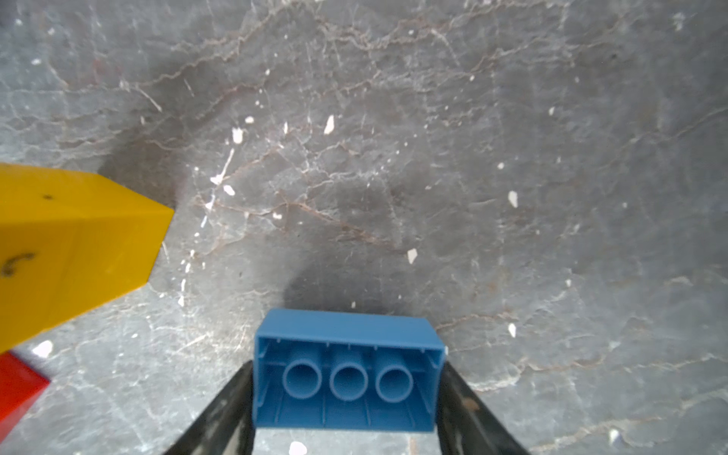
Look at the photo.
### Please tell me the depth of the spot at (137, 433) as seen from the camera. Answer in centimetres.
10.8 centimetres.

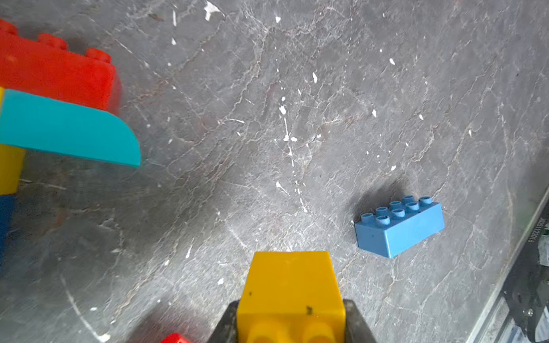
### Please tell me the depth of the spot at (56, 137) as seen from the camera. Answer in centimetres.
11.1 centimetres.

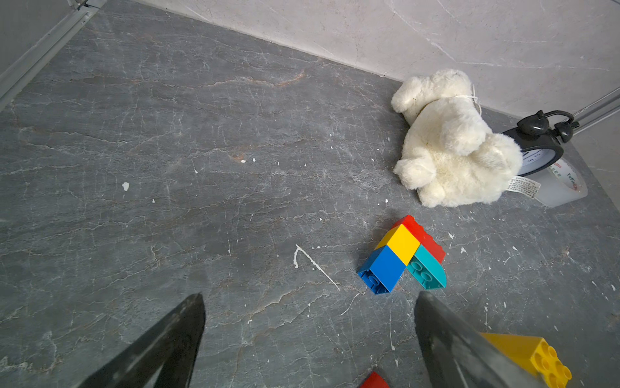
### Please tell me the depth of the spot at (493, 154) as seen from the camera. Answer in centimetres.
26.7 centimetres.

